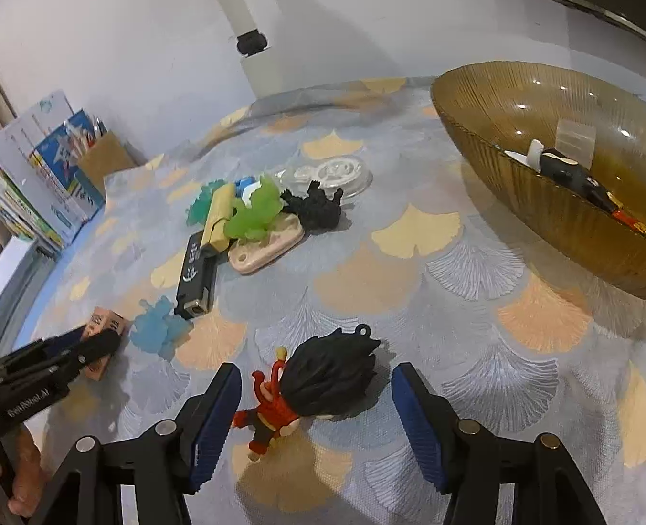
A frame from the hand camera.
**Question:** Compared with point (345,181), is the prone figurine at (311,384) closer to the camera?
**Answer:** yes

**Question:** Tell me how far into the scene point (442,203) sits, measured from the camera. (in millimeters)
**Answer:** around 183 mm

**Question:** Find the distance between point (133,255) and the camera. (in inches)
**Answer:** around 10.6 in

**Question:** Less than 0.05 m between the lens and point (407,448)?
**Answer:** no

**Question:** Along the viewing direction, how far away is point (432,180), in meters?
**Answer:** around 0.202 m

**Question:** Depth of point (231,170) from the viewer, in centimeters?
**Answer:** around 28.9 cm

